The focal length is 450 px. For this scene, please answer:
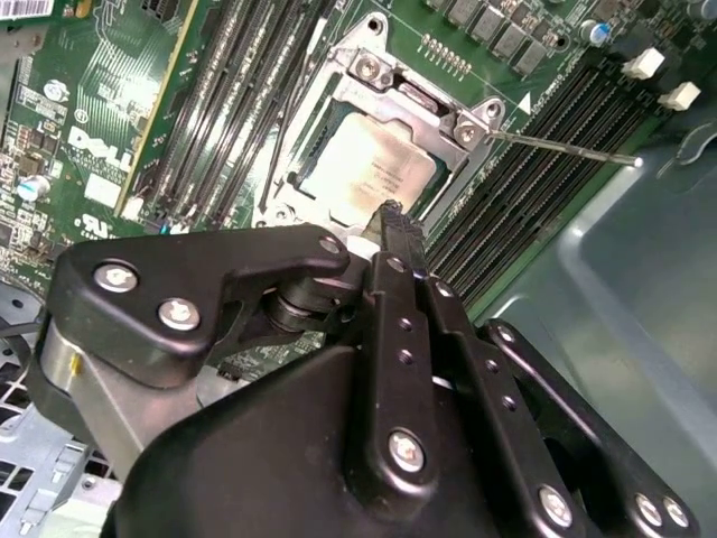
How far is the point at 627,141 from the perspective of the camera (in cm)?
18.1

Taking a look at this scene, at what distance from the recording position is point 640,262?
165mm

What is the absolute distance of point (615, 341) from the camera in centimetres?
15.8

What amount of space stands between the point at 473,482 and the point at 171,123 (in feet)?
0.518

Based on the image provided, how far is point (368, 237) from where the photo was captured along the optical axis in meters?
0.156

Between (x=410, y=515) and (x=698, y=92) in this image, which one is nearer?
(x=410, y=515)

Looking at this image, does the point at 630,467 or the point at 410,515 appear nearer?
the point at 410,515

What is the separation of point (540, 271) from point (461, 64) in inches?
3.94

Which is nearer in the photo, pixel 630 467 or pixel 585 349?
pixel 630 467

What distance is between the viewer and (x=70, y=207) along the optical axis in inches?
7.71

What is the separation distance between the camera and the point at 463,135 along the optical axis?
0.582 ft

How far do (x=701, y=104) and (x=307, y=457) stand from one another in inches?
7.62

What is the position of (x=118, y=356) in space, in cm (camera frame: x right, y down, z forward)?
(-3.6, 1.4, 6.7)

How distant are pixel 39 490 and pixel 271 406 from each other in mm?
224

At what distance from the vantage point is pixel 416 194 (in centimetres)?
18.6

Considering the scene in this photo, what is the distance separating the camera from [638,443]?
134mm

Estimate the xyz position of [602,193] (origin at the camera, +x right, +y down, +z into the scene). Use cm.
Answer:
(10.8, -3.2, 19.4)
